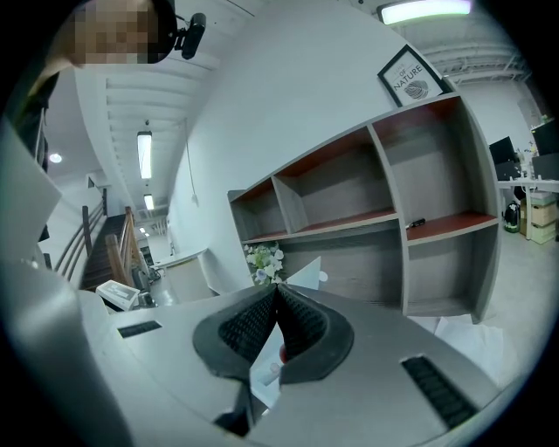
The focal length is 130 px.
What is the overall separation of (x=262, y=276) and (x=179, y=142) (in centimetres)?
240.1

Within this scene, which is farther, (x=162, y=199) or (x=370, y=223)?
(x=162, y=199)

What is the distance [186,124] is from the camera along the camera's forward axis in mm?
1339

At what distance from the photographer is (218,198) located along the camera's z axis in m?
0.979

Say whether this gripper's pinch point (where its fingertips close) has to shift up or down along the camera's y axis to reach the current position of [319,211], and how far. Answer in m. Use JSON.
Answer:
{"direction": "up", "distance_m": 0.086}

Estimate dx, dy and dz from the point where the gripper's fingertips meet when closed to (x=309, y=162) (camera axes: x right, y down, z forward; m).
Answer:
(0.103, -0.238, 0.290)

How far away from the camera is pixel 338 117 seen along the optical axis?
0.355m

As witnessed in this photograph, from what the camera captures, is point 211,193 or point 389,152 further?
point 211,193

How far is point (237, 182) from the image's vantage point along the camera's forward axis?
30.61 inches

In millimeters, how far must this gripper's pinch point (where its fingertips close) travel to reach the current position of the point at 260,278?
412

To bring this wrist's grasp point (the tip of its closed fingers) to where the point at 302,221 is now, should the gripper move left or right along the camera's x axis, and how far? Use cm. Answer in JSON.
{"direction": "right", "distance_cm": 9.3}

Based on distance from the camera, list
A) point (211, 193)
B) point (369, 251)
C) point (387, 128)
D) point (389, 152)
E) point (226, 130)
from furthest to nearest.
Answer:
point (211, 193)
point (226, 130)
point (369, 251)
point (389, 152)
point (387, 128)

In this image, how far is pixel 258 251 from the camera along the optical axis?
1.820 ft

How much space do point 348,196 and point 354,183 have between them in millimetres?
47

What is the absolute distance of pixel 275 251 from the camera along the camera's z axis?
562 millimetres

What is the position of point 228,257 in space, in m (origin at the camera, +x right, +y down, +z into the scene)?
(-0.441, 0.324, 1.072)

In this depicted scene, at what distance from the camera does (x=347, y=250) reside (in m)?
0.434

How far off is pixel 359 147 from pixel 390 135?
0.102 meters

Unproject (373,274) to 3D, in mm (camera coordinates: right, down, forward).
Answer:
(326, 188, 382)

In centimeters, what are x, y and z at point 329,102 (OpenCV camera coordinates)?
(17.7, -41.8, 35.7)

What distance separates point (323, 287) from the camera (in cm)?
52.1

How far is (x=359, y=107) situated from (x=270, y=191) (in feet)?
1.588

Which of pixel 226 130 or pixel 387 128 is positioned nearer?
pixel 387 128

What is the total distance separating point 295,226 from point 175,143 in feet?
8.552

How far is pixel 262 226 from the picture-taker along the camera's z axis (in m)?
0.694

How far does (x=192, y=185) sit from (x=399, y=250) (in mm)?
1815

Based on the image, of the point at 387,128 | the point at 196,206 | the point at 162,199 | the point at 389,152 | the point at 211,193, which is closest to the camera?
the point at 387,128
